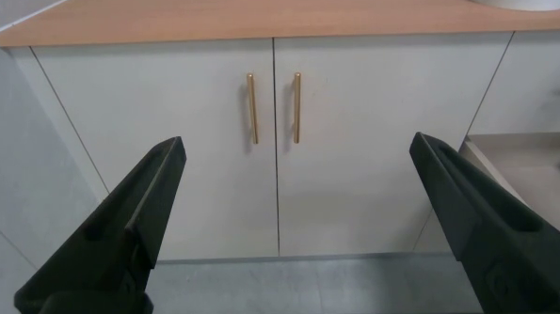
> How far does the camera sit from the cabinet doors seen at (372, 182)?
Approx. 26.9 inches
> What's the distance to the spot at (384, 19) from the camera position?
Approx. 19.3 inches
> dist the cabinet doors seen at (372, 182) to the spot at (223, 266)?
Approx. 22.1 inches
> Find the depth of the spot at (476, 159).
Approx. 23.5 inches
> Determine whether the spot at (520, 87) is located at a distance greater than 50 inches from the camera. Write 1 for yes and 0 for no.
0
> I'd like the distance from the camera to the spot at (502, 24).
Approx. 18.5 inches
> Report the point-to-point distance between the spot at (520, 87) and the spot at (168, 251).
Approx. 34.6 inches
